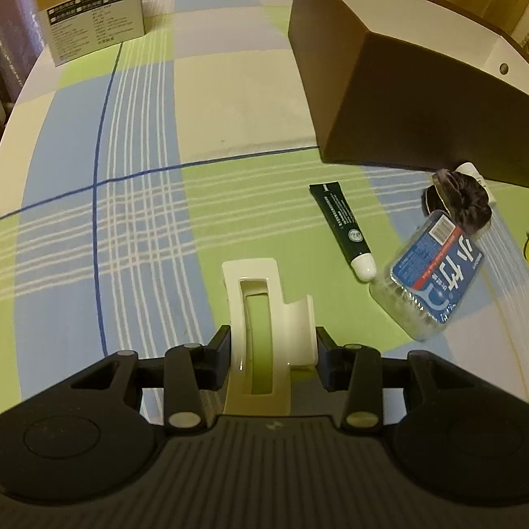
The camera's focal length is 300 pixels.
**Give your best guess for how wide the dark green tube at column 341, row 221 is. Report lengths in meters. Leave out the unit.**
0.019

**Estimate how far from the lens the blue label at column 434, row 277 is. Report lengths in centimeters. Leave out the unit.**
17.2

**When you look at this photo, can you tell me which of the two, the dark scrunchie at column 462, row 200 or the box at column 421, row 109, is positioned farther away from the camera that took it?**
dark scrunchie

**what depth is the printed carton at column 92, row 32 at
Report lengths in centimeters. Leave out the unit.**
25.0

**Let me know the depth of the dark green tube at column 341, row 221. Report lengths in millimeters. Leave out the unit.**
204

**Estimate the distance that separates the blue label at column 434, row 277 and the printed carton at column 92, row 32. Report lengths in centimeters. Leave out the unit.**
45.5

